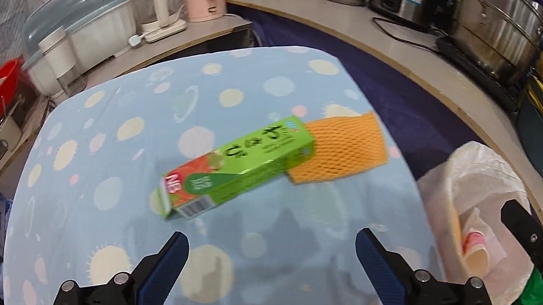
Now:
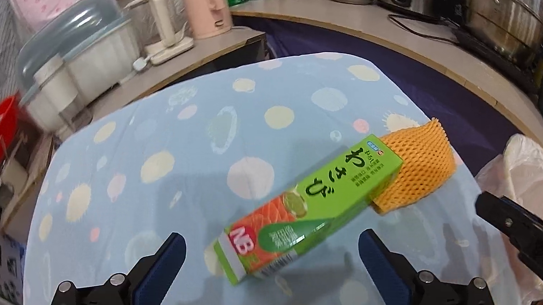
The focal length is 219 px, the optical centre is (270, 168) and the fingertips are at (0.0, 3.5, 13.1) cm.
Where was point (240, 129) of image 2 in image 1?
[198, 104]
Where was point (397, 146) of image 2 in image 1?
[322, 130]
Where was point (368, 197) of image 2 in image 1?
[280, 165]
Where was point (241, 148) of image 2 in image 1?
[195, 119]
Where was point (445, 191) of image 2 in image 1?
[368, 177]
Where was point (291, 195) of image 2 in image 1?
[214, 154]
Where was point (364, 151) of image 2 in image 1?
[282, 128]
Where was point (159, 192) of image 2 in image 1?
[128, 148]
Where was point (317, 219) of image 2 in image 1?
[228, 173]
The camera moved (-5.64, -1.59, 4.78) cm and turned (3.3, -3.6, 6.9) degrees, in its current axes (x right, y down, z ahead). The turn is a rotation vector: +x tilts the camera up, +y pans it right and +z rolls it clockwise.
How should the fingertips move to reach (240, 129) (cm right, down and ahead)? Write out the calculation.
Same point in image 1: (198, 104)
Lens distortion: too large to triangulate
Depth by eye ≈ 24.7 cm
Right of the camera ≈ -3.5 cm
Down from the camera ≈ -4.5 cm
From the fingertips = (right, down, depth) - fingertips = (-3.5, -4.5, 24.7) - (0.0, 3.5, 13.1) = (-3.5, -8.0, 11.6) cm
Is that point where the fingertips would close? no
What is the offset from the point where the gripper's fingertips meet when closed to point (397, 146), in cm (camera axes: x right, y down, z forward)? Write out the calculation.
Same point in image 1: (322, 130)
Lens distortion: too large to triangulate
Depth by eye ≈ 18.9 cm
Right of the camera ≈ 12.5 cm
Down from the camera ≈ -2.2 cm
From the fingertips = (right, down, depth) - fingertips = (12.5, -2.2, 18.9) - (0.0, 3.5, 13.1) = (12.5, -5.7, 5.8) cm
Is that point where the fingertips would close? no
